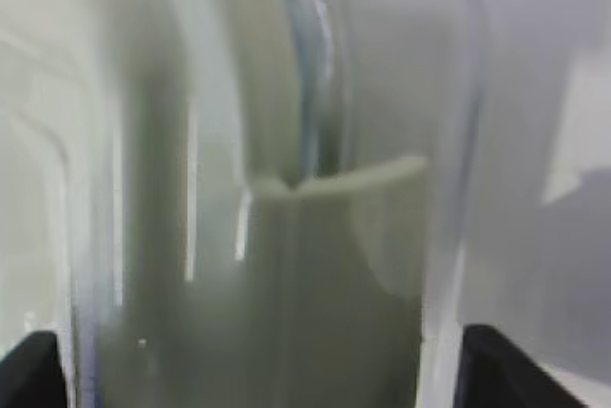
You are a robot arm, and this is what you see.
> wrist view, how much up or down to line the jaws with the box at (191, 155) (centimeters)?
4.1 up
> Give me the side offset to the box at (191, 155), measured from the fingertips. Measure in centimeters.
0.7 to the left
